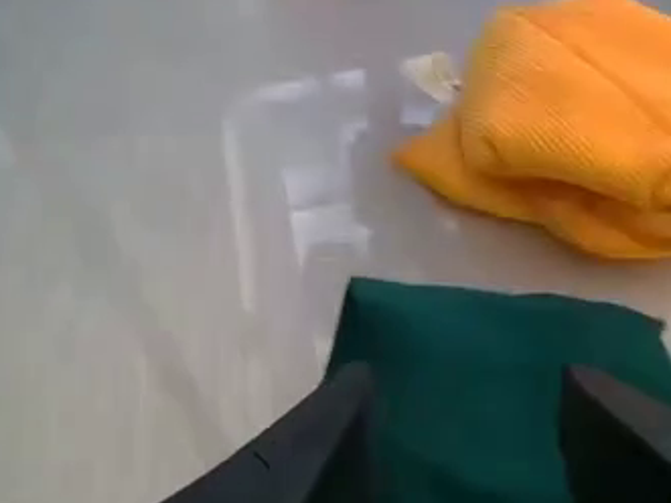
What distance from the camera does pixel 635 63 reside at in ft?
0.74

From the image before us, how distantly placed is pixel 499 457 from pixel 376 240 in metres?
0.10

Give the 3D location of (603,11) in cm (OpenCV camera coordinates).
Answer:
(10.1, -9.0, 24.1)

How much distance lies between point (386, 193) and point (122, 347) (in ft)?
0.39

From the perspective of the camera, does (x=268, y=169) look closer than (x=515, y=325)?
No

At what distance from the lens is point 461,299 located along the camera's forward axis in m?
0.22

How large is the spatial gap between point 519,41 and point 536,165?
2.09 inches

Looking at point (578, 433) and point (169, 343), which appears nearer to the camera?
point (578, 433)

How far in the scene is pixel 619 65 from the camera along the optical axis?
22.5 centimetres

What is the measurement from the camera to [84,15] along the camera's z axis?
43.1 cm

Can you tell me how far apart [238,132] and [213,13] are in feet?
0.41

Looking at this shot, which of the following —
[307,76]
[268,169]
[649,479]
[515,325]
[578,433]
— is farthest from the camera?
[307,76]

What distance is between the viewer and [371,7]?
391 mm

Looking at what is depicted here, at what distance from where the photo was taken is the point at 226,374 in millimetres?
226

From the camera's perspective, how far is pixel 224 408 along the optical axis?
21.7 cm

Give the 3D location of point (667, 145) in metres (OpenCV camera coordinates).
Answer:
(0.109, -0.035, 0.207)

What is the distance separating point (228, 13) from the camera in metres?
0.41

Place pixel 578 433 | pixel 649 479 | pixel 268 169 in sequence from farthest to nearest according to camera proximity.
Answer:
1. pixel 268 169
2. pixel 578 433
3. pixel 649 479

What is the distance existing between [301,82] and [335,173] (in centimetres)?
7.7

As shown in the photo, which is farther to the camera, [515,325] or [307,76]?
[307,76]

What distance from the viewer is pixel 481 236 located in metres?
0.25

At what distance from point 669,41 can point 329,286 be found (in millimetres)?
154

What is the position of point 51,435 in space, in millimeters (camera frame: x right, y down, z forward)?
(-91, 59, 220)
